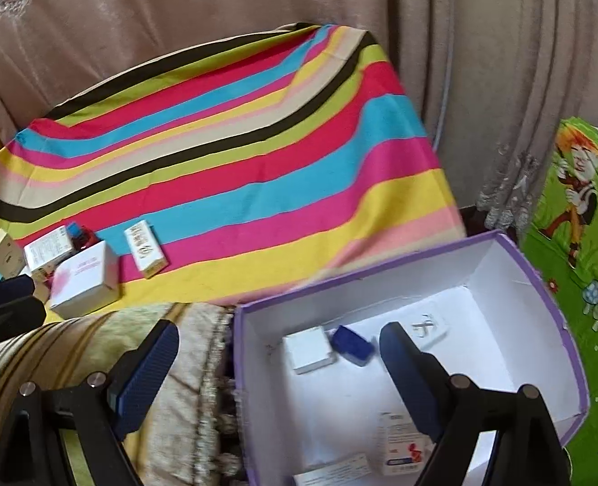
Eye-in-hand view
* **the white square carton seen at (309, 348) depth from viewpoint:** 10.8 inches
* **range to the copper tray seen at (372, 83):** no copper tray visible
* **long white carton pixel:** (332, 472)
